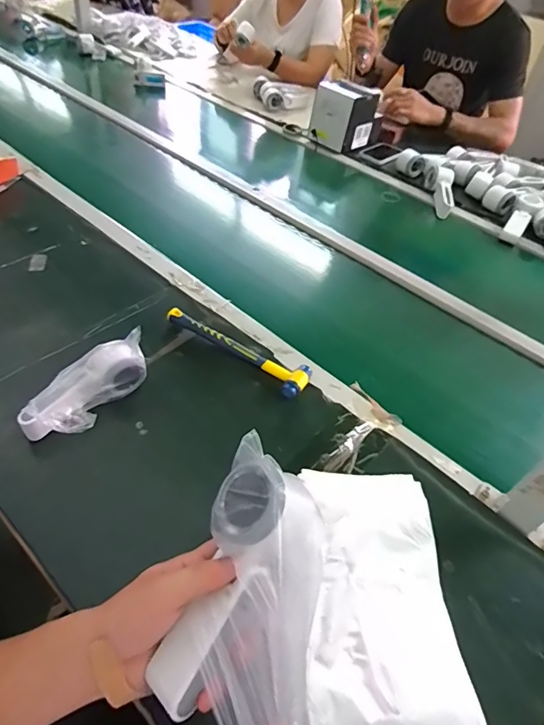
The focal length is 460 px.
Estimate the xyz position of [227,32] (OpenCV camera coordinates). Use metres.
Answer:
(-0.153, -1.112, 1.511)

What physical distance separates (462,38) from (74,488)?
1630 millimetres

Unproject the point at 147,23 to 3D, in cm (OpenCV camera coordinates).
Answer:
(-47.1, -128.0, 168.0)

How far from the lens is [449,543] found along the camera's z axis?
1.744ft

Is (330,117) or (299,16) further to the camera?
(299,16)

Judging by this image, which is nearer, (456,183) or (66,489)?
(66,489)

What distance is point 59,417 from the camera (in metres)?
0.559

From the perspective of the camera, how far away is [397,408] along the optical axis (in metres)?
0.662

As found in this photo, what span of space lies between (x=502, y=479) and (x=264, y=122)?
1204mm

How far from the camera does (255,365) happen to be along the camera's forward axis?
2.209 feet

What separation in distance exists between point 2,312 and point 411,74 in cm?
147.3

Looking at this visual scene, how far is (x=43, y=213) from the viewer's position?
2.965 feet

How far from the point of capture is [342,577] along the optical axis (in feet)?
1.421

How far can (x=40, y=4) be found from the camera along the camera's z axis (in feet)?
5.916

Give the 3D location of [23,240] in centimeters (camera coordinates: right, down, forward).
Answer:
(-46.2, -22.6, 82.9)

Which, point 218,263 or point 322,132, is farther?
point 218,263

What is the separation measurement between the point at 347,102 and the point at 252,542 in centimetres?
118.2

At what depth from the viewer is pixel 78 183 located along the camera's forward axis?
171.7cm

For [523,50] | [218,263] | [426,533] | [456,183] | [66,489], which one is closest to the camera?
[426,533]

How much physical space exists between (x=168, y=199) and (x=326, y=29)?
94.0cm

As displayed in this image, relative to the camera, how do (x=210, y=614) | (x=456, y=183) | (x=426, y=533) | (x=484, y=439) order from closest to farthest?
(x=210, y=614) < (x=426, y=533) < (x=484, y=439) < (x=456, y=183)

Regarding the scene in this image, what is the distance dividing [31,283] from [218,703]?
2.296 ft

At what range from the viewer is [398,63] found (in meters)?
1.501
